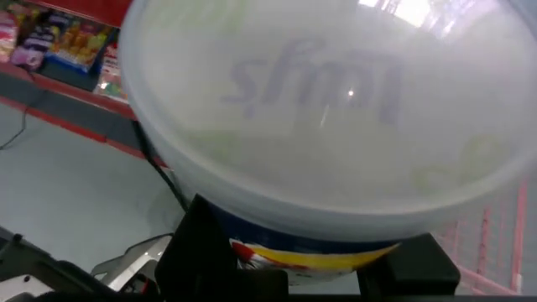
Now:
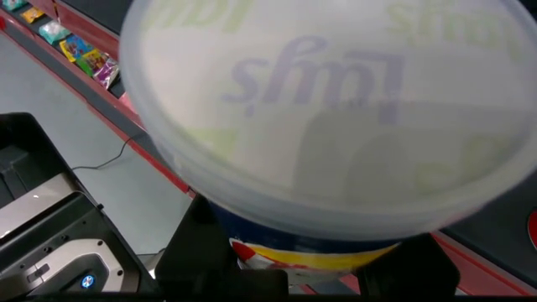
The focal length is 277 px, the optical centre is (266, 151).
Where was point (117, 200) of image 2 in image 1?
[36, 172]
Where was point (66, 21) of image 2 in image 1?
out of view
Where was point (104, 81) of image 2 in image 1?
out of view
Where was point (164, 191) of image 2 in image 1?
[83, 149]
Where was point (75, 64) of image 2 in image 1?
out of view
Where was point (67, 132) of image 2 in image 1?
out of view
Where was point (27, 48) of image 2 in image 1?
out of view
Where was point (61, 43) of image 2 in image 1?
out of view
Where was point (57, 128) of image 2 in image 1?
out of view
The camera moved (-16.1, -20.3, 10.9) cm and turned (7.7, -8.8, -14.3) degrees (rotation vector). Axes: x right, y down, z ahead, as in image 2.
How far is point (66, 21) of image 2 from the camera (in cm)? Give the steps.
Match in image 1: out of view, so can't triangulate
Depth ≈ 50.7 cm
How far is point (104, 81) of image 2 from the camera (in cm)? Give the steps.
Match in image 1: out of view, so can't triangulate
Depth ≈ 95.0 cm
